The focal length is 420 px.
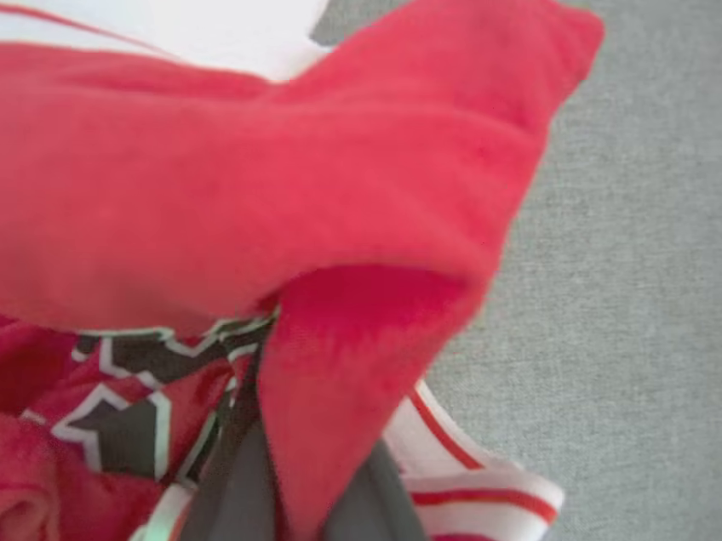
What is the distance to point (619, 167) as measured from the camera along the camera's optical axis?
0.519 ft

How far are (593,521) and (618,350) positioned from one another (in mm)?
61

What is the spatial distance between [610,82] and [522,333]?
0.094 meters

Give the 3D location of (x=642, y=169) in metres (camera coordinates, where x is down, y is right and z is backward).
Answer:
(-0.035, 0.096, -0.161)

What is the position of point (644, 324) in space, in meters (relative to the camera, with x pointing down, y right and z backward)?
(0.019, 0.097, -0.157)

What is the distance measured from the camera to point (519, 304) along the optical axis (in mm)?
145

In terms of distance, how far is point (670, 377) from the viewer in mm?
160

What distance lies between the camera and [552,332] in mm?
148

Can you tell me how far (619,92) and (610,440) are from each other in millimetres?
121

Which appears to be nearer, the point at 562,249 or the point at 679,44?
the point at 562,249

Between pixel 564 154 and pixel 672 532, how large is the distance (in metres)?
0.143

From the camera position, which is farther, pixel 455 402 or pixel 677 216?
pixel 677 216

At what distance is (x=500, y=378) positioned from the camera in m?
0.142

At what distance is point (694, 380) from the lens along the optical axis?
0.533 ft

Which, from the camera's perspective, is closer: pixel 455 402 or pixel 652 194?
pixel 455 402

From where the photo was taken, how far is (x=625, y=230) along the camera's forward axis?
157 millimetres

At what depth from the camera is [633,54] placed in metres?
0.165

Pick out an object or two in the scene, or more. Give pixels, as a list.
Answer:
- red jersey (187,191)
